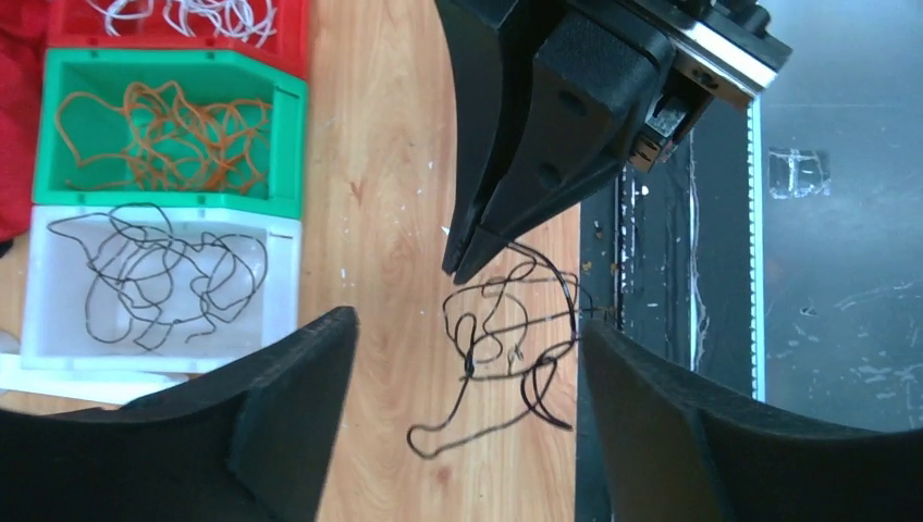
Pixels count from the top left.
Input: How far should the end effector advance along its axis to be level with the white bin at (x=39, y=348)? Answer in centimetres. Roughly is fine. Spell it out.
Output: Eight centimetres.
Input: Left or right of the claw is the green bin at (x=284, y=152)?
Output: Left.
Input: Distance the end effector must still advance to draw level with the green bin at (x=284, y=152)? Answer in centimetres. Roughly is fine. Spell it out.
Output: Twenty-four centimetres.
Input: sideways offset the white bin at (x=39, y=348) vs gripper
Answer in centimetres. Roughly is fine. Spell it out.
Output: Left thirty-one centimetres.
